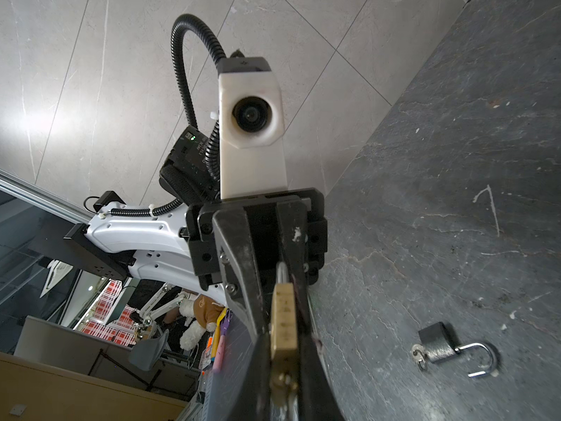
What is the distance between the black padlock at (435, 345) and pixel (500, 117), measured point to point?
A) 6.3 in
B) 40.7 in
C) 21.8 in
D) 11.7 in
=> D
how far apart pixel (102, 385) and pixel (80, 260)
A) 91.2 in
B) 25.4 in
C) 48.1 in
=> A
Which sits further from the lens, the black padlock at (435, 345) or pixel (380, 313)?
A) pixel (380, 313)
B) the black padlock at (435, 345)
=> A
Is it the case that pixel (394, 40) lies farther from the camera than pixel (500, 117)?
A) No
B) Yes
=> B
What's the distance to pixel (25, 394) from the camera position?
A) 65.1 in
B) 33.4 in
C) 126.7 in
D) 17.1 in
=> A
I'm trying to tell which is farther from the camera, pixel (102, 385) or pixel (80, 260).
A) pixel (80, 260)
B) pixel (102, 385)
=> B
